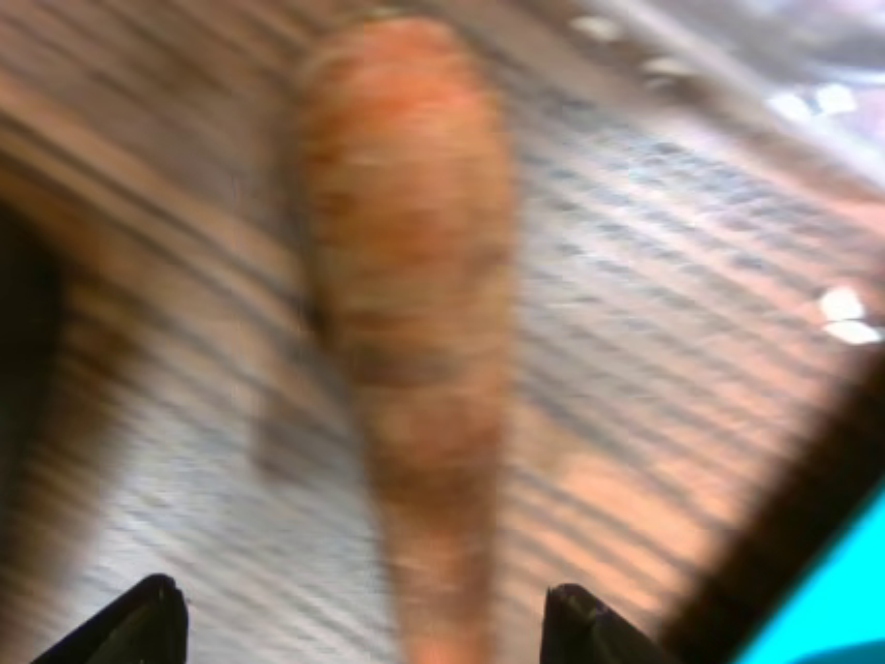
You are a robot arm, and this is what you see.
**With depth held fixed, what translation aligns the gripper with the teal tray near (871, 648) (meters)?**
right: 0.090; down: 0.023

**How much more must the gripper move forward for its fingers to be level with the teal tray (meters)?**
0.014

**Determine how far the end effector tips are from the orange carrot stick. (in meters)**
0.068

